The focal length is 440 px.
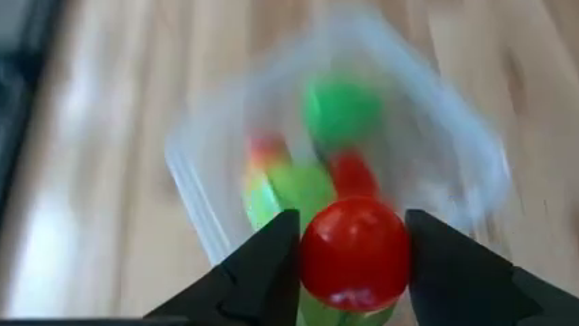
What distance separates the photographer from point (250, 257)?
78 millimetres

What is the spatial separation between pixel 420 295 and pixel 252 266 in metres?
0.039

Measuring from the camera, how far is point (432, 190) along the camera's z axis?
0.298 metres

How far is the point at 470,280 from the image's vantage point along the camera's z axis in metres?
0.069

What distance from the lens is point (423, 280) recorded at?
0.292 ft

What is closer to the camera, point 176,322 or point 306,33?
point 176,322

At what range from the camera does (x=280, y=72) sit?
39.0 centimetres

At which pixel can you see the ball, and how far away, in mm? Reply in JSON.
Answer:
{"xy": [316, 257], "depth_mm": 95}

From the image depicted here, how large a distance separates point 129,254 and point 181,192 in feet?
0.212

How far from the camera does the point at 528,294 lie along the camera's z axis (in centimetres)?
6.3

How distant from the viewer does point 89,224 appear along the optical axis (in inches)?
15.71

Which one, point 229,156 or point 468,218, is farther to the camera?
point 229,156

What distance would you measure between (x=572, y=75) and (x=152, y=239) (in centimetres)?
34.1

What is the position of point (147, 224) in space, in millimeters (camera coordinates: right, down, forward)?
(-117, 51, 375)

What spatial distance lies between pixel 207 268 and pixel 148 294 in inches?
2.04

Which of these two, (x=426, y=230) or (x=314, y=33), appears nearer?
(x=426, y=230)

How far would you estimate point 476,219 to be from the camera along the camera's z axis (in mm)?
280

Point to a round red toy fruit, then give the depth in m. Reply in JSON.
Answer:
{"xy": [355, 253], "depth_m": 0.092}

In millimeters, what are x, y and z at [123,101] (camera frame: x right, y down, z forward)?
(-165, -62, 449)
